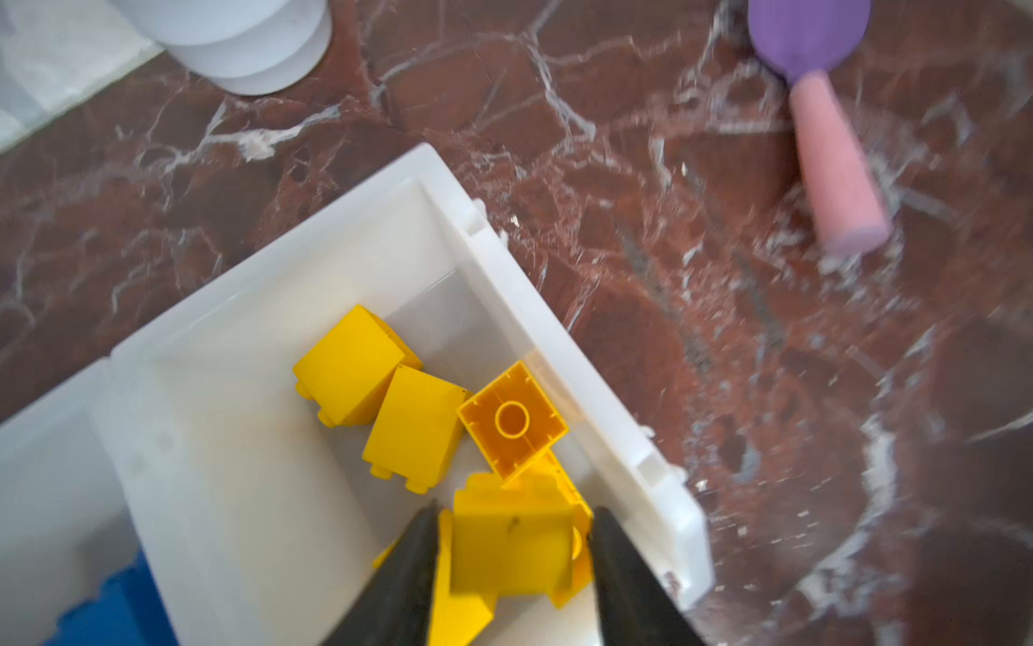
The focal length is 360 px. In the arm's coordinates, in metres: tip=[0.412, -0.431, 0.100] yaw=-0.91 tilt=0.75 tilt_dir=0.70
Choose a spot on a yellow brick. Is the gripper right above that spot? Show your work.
Yellow brick: at (514, 526)
Going straight down, the gripper lands at: (511, 531)
Error right in the picture ~ 0.001 m
Error up in the picture ~ 0.002 m
Picture right, in the arm's axes = (cos(yaw), sin(yaw)) = (cos(-0.91), sin(-0.91)) = (0.614, -0.790)
Picture up, in the arm's axes = (-sin(yaw), cos(yaw)) = (0.790, 0.614)
Move = error right * picture right + error up * picture up = 0.001 * (0.614, -0.790) + 0.002 * (0.790, 0.614) = (0.002, 0.000) m
Goal = tip + move = (0.412, -0.431) + (0.002, 0.000) = (0.414, -0.431) m
Distance to move = sqrt(0.002**2 + 0.000**2) = 0.002 m
Lined up (within 0.02 m)? 0.002 < 0.02, so yes
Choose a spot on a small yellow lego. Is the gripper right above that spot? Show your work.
Small yellow lego: at (346, 369)
Going straight down, the gripper lands at: (511, 531)
Error right in the picture ~ -0.072 m
Error up in the picture ~ 0.047 m
Picture right, in the arm's axes = (cos(yaw), sin(yaw)) = (cos(-0.91), sin(-0.91)) = (0.614, -0.790)
Picture up, in the arm's axes = (-sin(yaw), cos(yaw)) = (0.790, 0.614)
Move = error right * picture right + error up * picture up = -0.072 * (0.614, -0.790) + 0.047 * (0.790, 0.614) = (-0.007, 0.086) m
Goal = tip + move = (0.412, -0.431) + (-0.007, 0.086) = (0.405, -0.345) m
Distance to move = sqrt((-0.007)**2 + 0.086**2) = 0.086 m
Lined up (within 0.02 m)? 0.086 >= 0.02, so no
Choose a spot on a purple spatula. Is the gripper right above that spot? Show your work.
Purple spatula: at (805, 34)
Going straight down, the gripper lands at: (511, 531)
Error right in the picture ~ 0.173 m
Error up in the picture ~ 0.234 m
Picture right, in the arm's axes = (cos(yaw), sin(yaw)) = (cos(-0.91), sin(-0.91)) = (0.614, -0.790)
Picture up, in the arm's axes = (-sin(yaw), cos(yaw)) = (0.790, 0.614)
Move = error right * picture right + error up * picture up = 0.173 * (0.614, -0.790) + 0.234 * (0.790, 0.614) = (0.291, 0.007) m
Goal = tip + move = (0.412, -0.431) + (0.291, 0.007) = (0.703, -0.424) m
Distance to move = sqrt(0.291**2 + 0.007**2) = 0.291 m
Lined up (within 0.02 m)? 0.291 >= 0.02, so no
